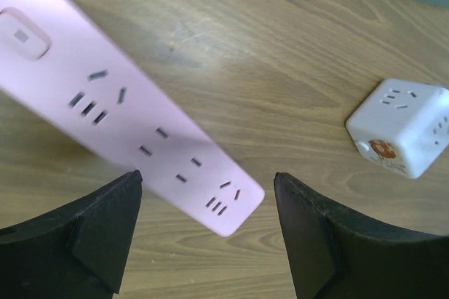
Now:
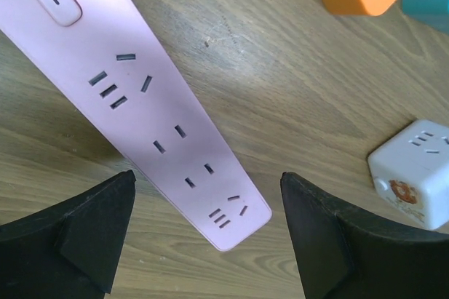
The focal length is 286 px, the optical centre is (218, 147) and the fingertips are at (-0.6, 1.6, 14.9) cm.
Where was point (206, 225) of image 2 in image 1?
[205, 215]
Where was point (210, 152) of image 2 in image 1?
[194, 147]
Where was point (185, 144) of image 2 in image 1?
[169, 144]
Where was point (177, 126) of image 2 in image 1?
[159, 128]
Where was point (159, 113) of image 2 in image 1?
[139, 120]
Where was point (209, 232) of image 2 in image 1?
[209, 221]
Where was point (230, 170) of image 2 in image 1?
[217, 160]
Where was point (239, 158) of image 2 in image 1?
[224, 147]
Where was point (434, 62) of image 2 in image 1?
[389, 24]
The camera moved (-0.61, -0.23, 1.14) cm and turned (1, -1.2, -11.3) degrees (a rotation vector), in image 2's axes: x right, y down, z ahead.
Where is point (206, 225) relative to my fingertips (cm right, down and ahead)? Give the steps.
Same point in image 1: (205, 215)
Lens distortion: small
Corrected for the turn = (205, 215) rotated by (-1, 1.2, 11.3) degrees = (197, 217)
Disparity in x = 197 - 206 = -9 px, too small to triangulate
Estimated depth ≈ 17.2 cm
Right of the camera = (x - centre x) × depth / focal length = (206 - 218) × 17.2 / 286 = -0.7 cm
Down from the camera = (y - centre y) × depth / focal length = (225 - 147) × 17.2 / 286 = 4.7 cm
Offset = (right, down, depth) - fingertips = (-0.7, 4.7, 17.2) - (-0.6, 1.6, 14.9) = (-0.1, 3.1, 2.3) cm
Between the fingers? no
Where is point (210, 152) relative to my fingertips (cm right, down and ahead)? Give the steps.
Same point in image 1: (194, 147)
Lens distortion: small
Corrected for the turn = (194, 147) rotated by (-1, 1.2, 11.3) degrees = (200, 148)
Disparity in x = 200 - 210 = -10 px
Pixels from centre = 200 - 218 = -18 px
Depth = (focal length × move right - pixels from centre × move ahead) / disparity = (286 × (-0.61) - (-18) × 1.14) / (-10) = (-174.46 - (-20.52)) / (-10) = -153.94 / (-10) = 15.4 cm
Right of the camera = (x - centre x) × depth / focal length = (210 - 218) × 15.4 / 286 = -0.4 cm
Down from the camera = (y - centre y) × depth / focal length = (152 - 147) × 15.4 / 286 = 0.3 cm
Offset = (right, down, depth) - fingertips = (-0.4, 0.3, 15.4) - (-0.6, 1.6, 14.9) = (0.2, -1.3, 0.5) cm
Between the fingers? maybe
